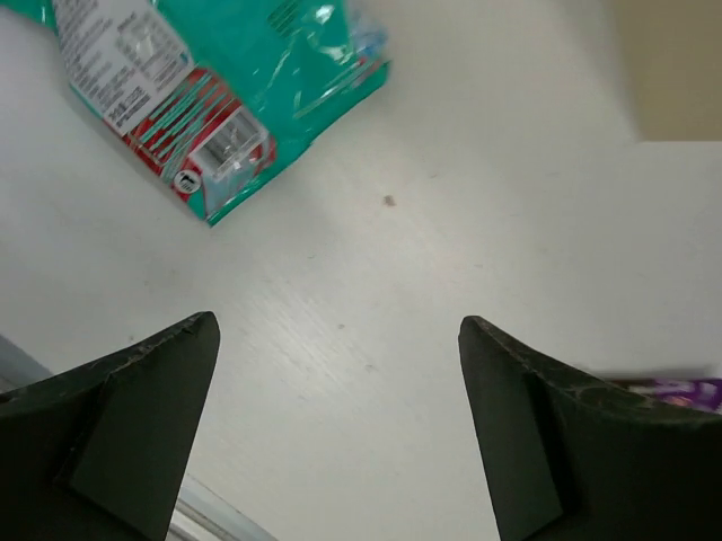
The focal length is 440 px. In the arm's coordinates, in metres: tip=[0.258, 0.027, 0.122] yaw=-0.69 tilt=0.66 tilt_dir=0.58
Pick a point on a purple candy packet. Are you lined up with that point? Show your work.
Purple candy packet: pixel (701, 395)
Spot straight below the gripper: (302, 255)
Gap right in the picture ≈ 0.287 m
Gap up in the picture ≈ -0.115 m
Picture right, in the arm's axes = (cos(yaw), sin(yaw)) = (cos(-0.69), sin(-0.69)) = (0.771, -0.637)
Picture up, in the arm's axes = (-sin(yaw), cos(yaw)) = (0.637, 0.771)
Move = gap right × picture right + gap up × picture up = 0.287 × (0.771, -0.637) + (-0.115) × (0.637, 0.771) = (0.148, -0.271) m
Goal = tip + move = (0.258, 0.027) + (0.148, -0.271) = (0.406, -0.244) m
Distance to move = √(0.148² + (-0.271)²) = 0.309 m
Lined up (within 0.02 m)? 0.309 ≥ 0.02, so no
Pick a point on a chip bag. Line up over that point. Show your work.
Chip bag: pixel (219, 90)
Spot straight below the gripper: (302, 255)
Gap right in the picture ≈ -0.037 m
Gap up in the picture ≈ 0.084 m
Picture right, in the arm's axes = (cos(yaw), sin(yaw)) = (cos(-0.69), sin(-0.69)) = (0.771, -0.637)
Picture up, in the arm's axes = (-sin(yaw), cos(yaw)) = (0.637, 0.771)
Move = gap right × picture right + gap up × picture up = -0.037 × (0.771, -0.637) + 0.084 × (0.637, 0.771) = (0.025, 0.088) m
Goal = tip + move = (0.258, 0.027) + (0.025, 0.088) = (0.283, 0.115) m
Distance to move = √(0.025² + 0.088²) = 0.091 m
Lined up to begin with (within 0.02 m)? 0.091 ≥ 0.02, so no
